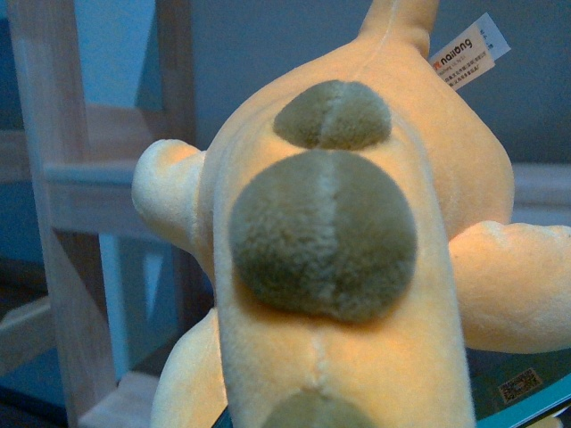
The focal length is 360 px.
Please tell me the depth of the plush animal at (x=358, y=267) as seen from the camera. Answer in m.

0.053 m.

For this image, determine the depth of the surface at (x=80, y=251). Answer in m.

0.466 m.

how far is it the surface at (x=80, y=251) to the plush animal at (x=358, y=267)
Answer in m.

0.501 m.

